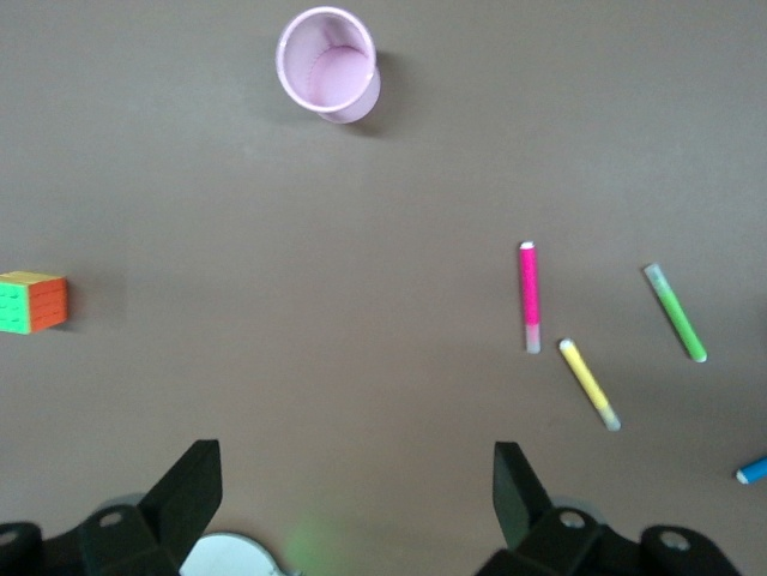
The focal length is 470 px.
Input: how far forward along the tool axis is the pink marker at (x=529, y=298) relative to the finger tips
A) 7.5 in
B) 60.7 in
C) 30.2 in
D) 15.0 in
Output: D
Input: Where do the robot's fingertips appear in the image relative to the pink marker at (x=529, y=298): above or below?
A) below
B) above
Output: A
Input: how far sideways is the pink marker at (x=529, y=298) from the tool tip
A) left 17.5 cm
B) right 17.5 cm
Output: B
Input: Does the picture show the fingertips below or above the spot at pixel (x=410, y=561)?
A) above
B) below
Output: A
